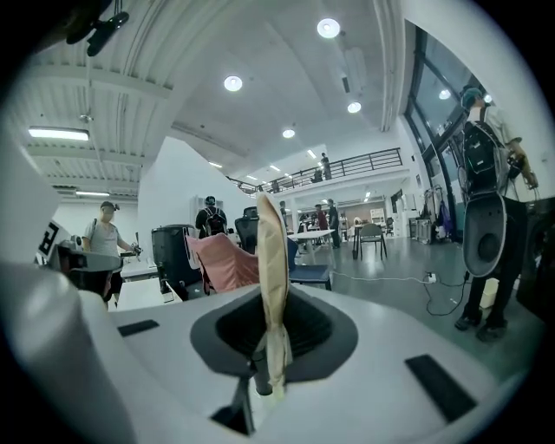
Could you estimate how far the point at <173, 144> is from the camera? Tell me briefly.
The point at <173, 144> is at a depth of 2.73 metres.

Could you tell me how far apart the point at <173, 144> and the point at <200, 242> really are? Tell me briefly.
The distance separating the point at <173, 144> and the point at <200, 242> is roughly 3.56 metres.

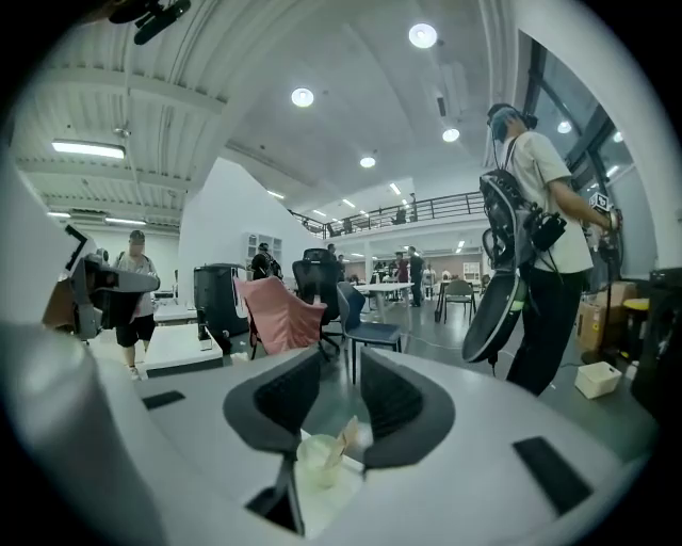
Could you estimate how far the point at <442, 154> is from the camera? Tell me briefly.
The point at <442, 154> is at a depth of 4.47 metres.

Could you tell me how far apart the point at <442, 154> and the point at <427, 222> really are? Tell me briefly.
The distance separating the point at <442, 154> and the point at <427, 222> is roughly 2.72 metres.

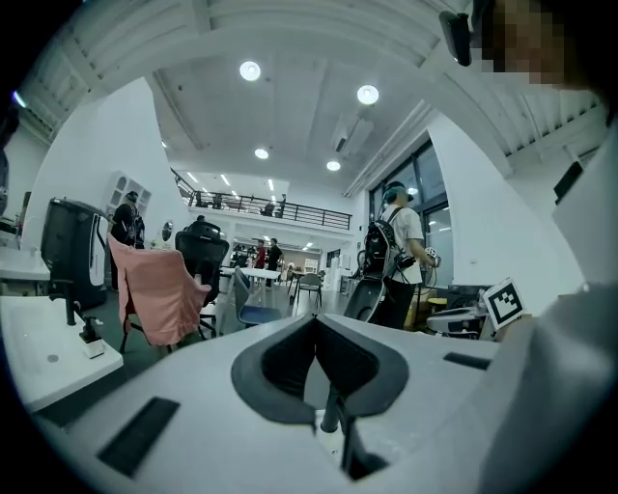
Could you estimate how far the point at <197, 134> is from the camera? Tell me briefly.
The point at <197, 134> is at a depth of 4.27 metres.

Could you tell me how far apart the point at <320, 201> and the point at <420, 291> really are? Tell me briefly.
The distance separating the point at <320, 201> and the point at <420, 291> is roughly 5.54 metres.

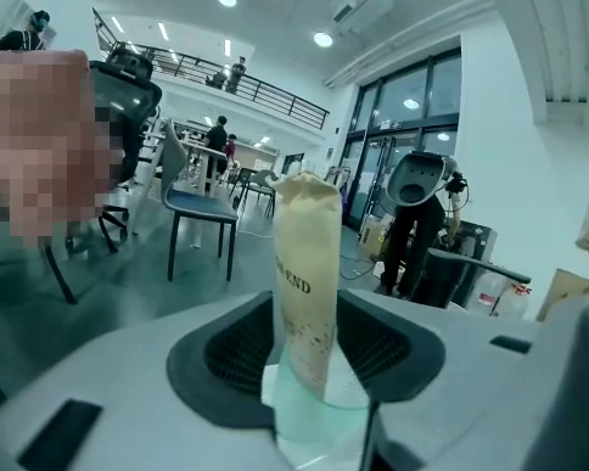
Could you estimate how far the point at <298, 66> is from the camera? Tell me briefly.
The point at <298, 66> is at a depth of 4.57 metres.

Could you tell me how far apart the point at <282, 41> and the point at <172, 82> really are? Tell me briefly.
The distance separating the point at <282, 41> and the point at <172, 82> is roughly 3.58 metres.

